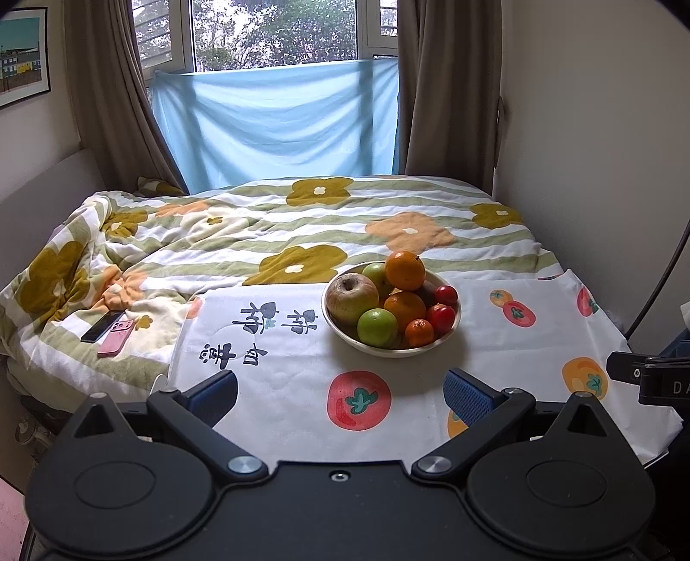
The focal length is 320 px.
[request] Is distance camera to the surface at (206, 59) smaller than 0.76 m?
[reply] No.
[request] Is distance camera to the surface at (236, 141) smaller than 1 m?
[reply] No.
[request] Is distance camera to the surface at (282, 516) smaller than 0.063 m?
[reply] Yes.
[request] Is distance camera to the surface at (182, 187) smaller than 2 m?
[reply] Yes.
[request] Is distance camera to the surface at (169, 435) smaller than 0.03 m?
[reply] No.
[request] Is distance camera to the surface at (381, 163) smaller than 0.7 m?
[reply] No.
